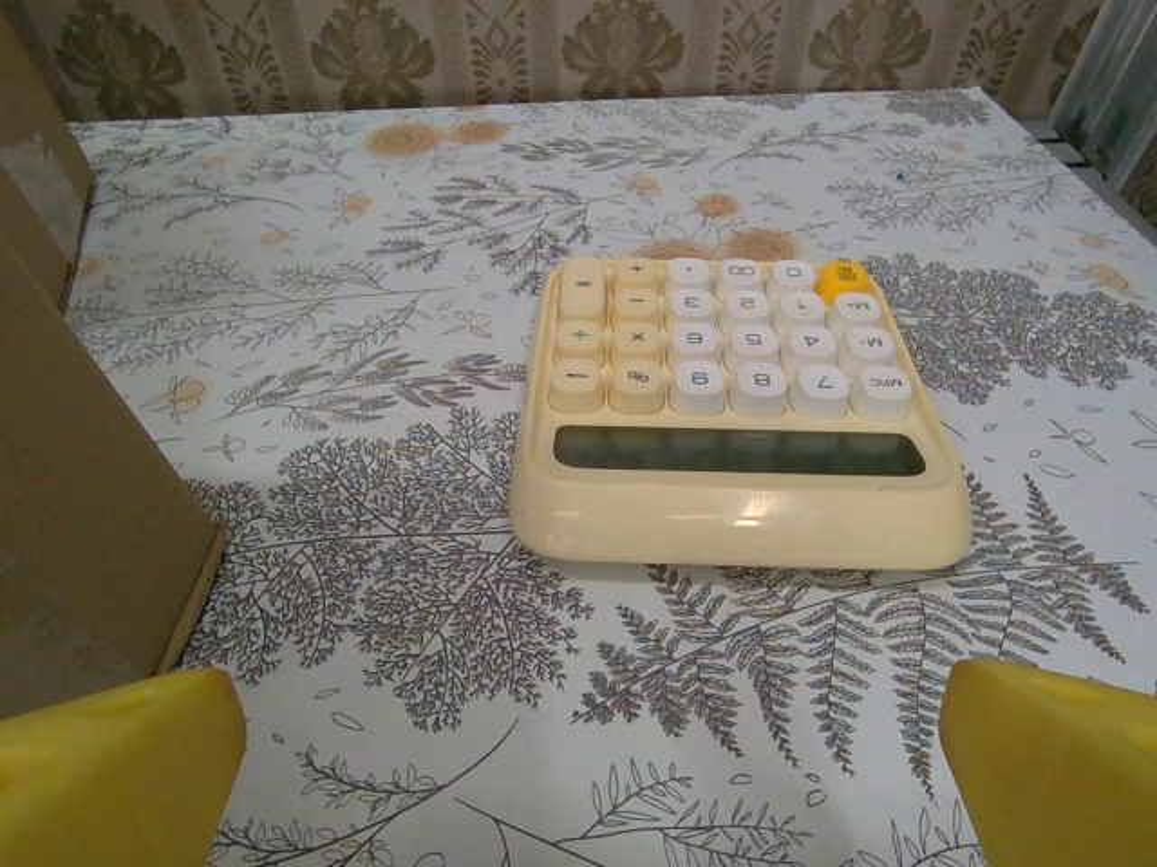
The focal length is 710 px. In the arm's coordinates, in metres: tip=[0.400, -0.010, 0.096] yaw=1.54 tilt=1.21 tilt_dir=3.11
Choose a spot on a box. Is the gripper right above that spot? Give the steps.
Box: pixel (46, 176)
Spot straight below the gripper: (595, 861)
Error right in the image ~ -0.222 m
Error up in the image ~ 0.243 m
Image right, in the arm's axes = (cos(yaw), sin(yaw)) = (cos(1.54), sin(1.54)) = (0.031, 1.000)
Image up, in the arm's axes = (-sin(yaw), cos(yaw)) = (-1.000, 0.031)
Move = error right * image right + error up * image up = -0.222 * (0.031, 1.000) + 0.243 * (-1.000, 0.031) = (-0.250, -0.214) m
New position = tip + move = (0.400, -0.010) + (-0.250, -0.214) = (0.150, -0.224) m
Distance to move = sqrt((-0.250)**2 + (-0.214)**2) = 0.329 m
Lined up (within 0.02 m)? 0.329 >= 0.02, so no
